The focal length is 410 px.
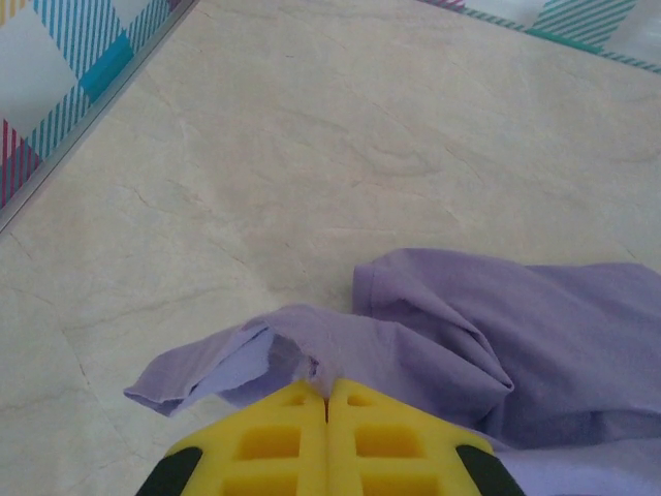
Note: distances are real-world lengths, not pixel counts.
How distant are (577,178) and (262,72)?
34.0cm

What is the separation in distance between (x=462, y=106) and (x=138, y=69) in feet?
1.147

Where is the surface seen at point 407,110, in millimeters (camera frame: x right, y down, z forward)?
(86, -145, 421)

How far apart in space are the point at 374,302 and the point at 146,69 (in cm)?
34.4

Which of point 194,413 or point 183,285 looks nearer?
point 194,413

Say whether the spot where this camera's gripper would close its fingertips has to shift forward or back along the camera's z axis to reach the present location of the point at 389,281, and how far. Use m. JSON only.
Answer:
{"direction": "forward", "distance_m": 0.204}

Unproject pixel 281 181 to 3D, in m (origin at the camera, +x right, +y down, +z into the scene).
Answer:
(-0.040, -0.063, 0.376)

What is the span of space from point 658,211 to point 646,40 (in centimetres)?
23.0

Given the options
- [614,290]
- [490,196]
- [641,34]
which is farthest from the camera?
[641,34]

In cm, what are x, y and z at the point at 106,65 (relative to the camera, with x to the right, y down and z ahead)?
(-24.9, -21.0, 45.8)

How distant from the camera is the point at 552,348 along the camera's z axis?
0.903 feet

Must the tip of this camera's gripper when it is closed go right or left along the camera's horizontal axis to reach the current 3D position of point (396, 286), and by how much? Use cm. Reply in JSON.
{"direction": "right", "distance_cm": 5.1}

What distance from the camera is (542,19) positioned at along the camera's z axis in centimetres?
49.0

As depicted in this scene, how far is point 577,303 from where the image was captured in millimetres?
306

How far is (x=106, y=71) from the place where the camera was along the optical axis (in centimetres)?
46.2

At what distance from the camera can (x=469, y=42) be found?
0.470 meters

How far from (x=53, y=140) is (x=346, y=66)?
0.322 m

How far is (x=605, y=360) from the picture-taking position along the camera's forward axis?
275mm

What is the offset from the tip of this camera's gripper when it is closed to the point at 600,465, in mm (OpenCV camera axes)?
(151, 83, 128)

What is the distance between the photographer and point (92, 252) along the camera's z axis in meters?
0.337

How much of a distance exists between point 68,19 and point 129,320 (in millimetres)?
308

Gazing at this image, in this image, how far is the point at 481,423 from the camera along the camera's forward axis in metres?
0.273

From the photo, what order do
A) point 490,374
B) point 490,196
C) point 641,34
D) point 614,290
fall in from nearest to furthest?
point 490,374 → point 614,290 → point 490,196 → point 641,34

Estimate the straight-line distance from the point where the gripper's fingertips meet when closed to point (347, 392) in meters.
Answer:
0.012

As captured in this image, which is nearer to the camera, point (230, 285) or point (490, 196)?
point (230, 285)

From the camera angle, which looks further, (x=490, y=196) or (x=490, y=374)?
(x=490, y=196)

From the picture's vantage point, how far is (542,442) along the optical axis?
0.265m
